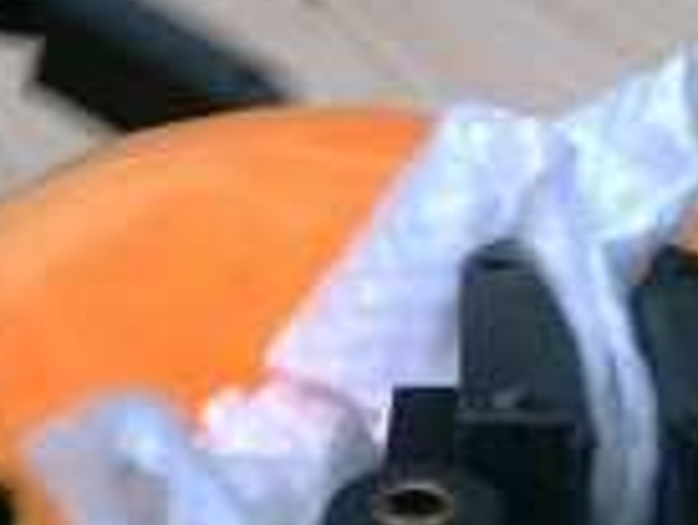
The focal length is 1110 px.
Which one is deeper in the image, point x=73, y=22 or point x=430, y=221?
Answer:
Point x=73, y=22.
how far apart point x=78, y=415 and point x=58, y=293
Answer:
18 mm.
How far away does the crumpled white wipe at x=450, y=216 sit from the point where this was shot?
Answer:
106 mm.
What distance separates point x=78, y=415 from the camera?
Answer:
117 mm.
Checking: how far is point x=94, y=33 from my camera right now?
Answer:
156 mm.
Can you tell me which is farther away, point x=654, y=456 or point x=58, y=293?
Answer:
Point x=58, y=293.
What distance separates point x=669, y=186 from the camera?
Answer:
106 mm.
Roughly how far is the crumpled white wipe at x=450, y=216 from point x=73, y=22 in the actual scene?
Answer:
74 mm.
